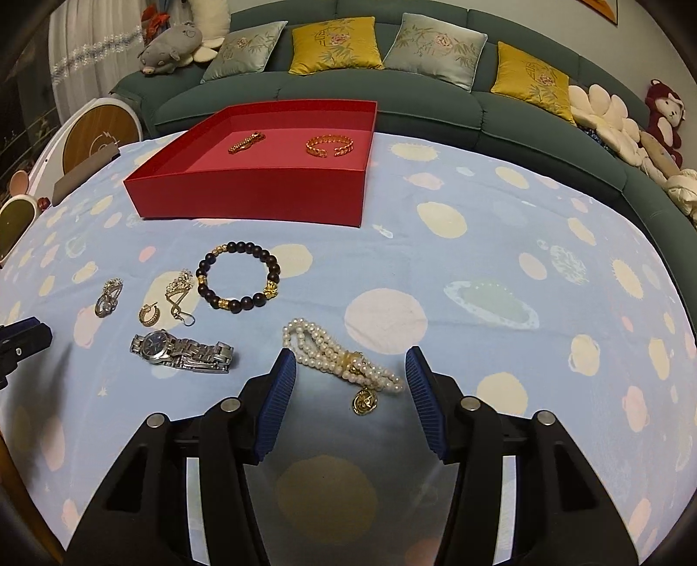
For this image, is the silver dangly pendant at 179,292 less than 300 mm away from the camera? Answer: yes
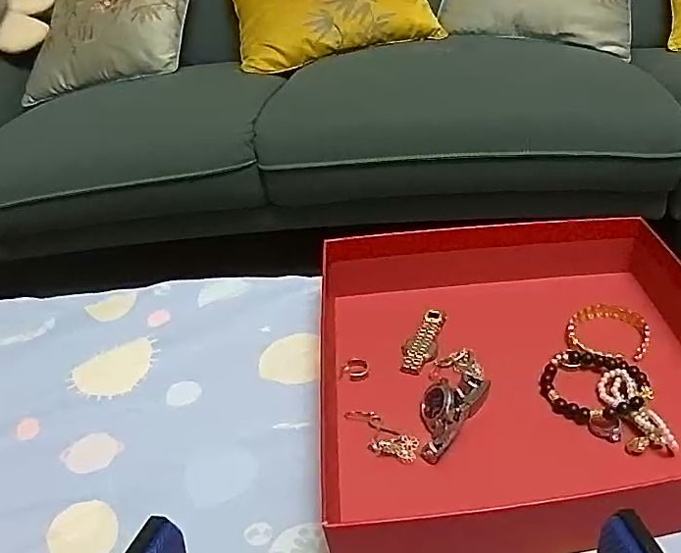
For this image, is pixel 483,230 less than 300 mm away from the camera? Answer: no
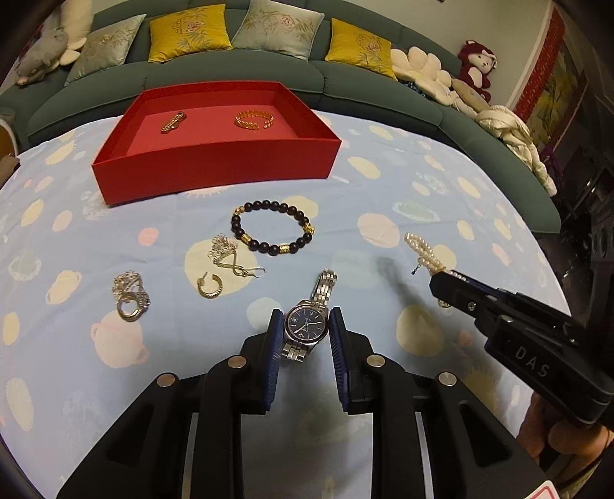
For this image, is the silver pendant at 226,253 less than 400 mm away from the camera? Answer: yes
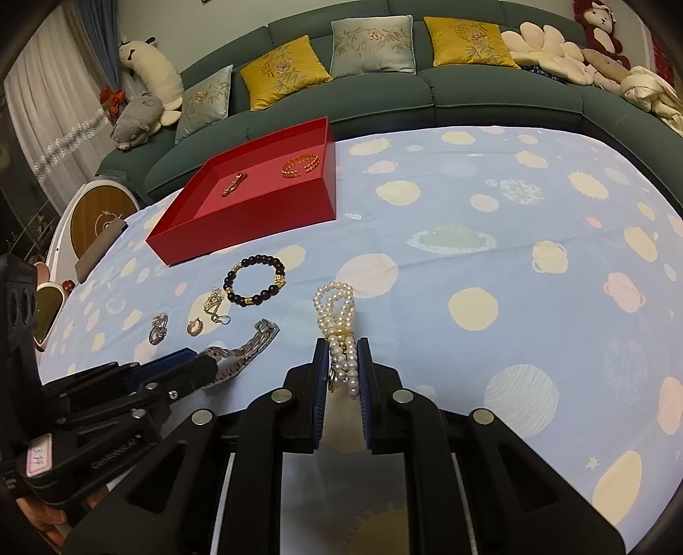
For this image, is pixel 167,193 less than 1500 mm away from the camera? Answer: yes
